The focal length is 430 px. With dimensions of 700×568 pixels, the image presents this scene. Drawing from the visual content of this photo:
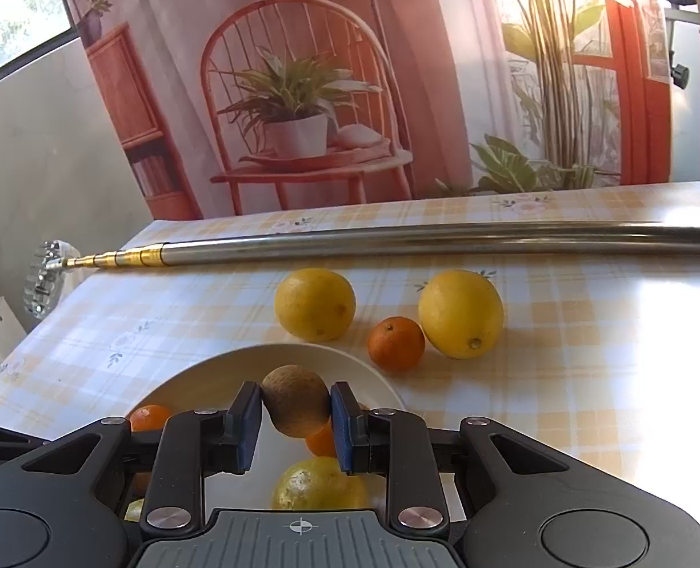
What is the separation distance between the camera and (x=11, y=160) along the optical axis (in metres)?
1.01

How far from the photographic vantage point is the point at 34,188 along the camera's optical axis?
3.559ft

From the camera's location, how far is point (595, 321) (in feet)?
0.89

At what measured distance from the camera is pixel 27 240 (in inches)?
44.41

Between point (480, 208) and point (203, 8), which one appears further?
point (203, 8)

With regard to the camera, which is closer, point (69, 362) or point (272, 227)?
point (69, 362)

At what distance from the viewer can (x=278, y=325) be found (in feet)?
1.17

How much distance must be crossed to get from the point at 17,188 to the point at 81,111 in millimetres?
335

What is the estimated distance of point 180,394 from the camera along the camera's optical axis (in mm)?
276

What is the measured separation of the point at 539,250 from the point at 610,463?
7.95 inches

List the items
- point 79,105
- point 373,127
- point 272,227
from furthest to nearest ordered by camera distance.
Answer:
point 79,105
point 373,127
point 272,227

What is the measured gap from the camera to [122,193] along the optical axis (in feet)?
4.02

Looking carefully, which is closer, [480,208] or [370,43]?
[480,208]

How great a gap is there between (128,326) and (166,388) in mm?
171

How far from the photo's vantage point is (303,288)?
303mm

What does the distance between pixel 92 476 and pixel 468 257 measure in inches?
13.95

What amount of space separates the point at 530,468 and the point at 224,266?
43.5 centimetres

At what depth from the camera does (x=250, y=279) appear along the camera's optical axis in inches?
16.97

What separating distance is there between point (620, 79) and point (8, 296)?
1.77 metres

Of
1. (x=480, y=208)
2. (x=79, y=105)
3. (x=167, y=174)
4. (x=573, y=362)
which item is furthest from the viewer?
(x=79, y=105)

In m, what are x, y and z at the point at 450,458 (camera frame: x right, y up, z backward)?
(0.023, -0.038, -0.087)

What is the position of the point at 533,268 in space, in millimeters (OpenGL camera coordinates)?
(157, 14, -343)

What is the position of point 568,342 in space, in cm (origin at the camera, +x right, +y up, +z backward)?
(15.2, -3.8, -26.6)
